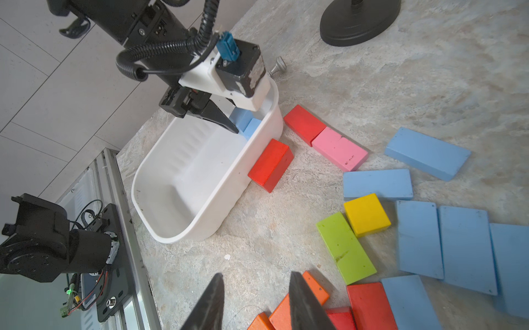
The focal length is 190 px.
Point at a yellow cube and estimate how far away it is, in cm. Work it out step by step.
Pixel: (367, 214)
Opposite edges: (349, 221), (383, 209)
Size in the image = sqrt((383 - 349)^2 + (221 - 209)^2) = 36 px
Actual size: about 3.2 cm
Depth = focal length * actual size / size in the image = 190 * 3.2 / 36 = 16.9 cm
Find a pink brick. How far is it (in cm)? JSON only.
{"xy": [339, 148], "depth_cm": 22.7}
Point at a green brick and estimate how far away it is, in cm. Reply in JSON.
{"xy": [344, 248], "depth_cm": 18.4}
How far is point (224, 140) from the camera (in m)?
0.34
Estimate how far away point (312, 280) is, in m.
0.19
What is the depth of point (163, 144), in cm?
30.9
